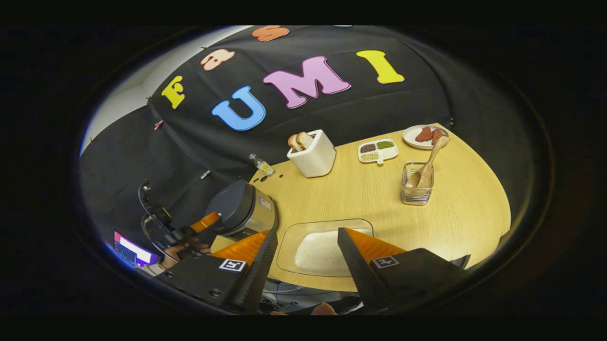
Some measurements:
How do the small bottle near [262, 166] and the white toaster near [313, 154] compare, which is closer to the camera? The white toaster.
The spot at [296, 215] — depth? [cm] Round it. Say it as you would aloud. Fifty-one centimetres.
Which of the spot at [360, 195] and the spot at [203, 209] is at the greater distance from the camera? The spot at [203, 209].
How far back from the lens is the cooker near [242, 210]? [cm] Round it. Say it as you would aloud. Thirty-eight centimetres.
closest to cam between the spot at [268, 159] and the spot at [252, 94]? The spot at [252, 94].
